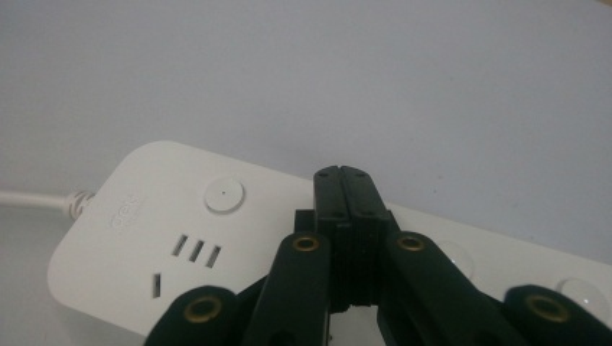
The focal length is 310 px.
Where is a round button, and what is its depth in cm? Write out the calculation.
Position in the image: (224, 195)
Edges: (204, 196), (243, 196)
Size in the image = 243 - 204 = 39 px
Actual size ~ 1.4 cm
Distance from the camera = focal length * actual size / size in the image = 310 * 1.4 / 39 = 11.1 cm
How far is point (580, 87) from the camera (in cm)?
19.9
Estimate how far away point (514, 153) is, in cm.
17.0
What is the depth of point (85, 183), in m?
0.153
